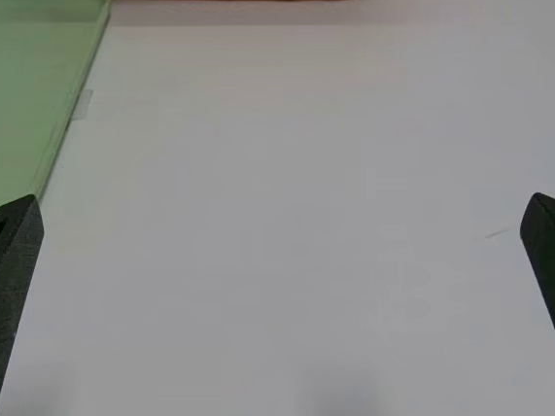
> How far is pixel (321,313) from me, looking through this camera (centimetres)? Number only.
23.6
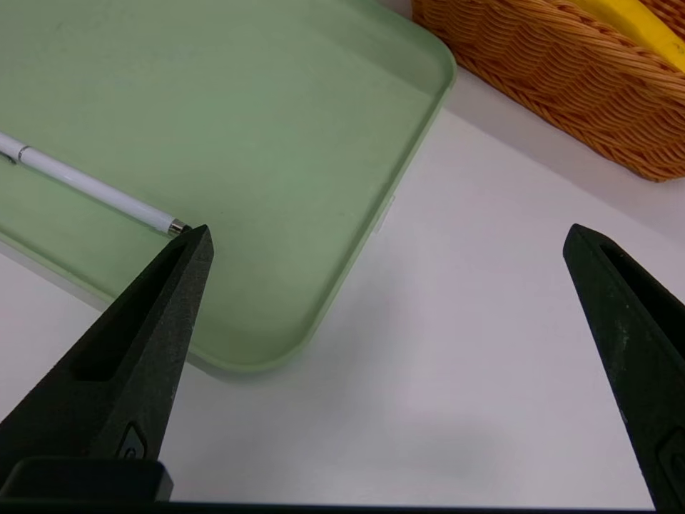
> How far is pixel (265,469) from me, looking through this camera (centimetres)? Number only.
20.4
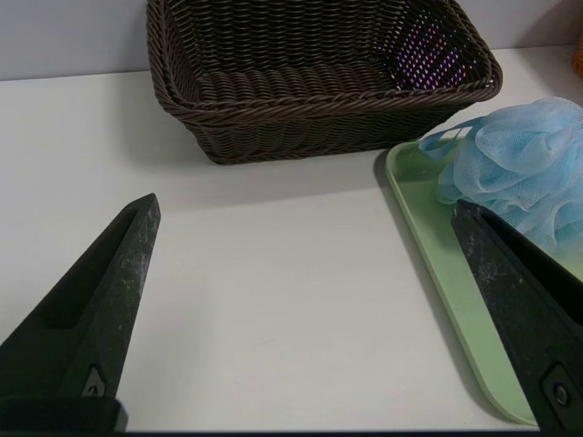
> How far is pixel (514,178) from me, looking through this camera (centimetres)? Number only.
30.4
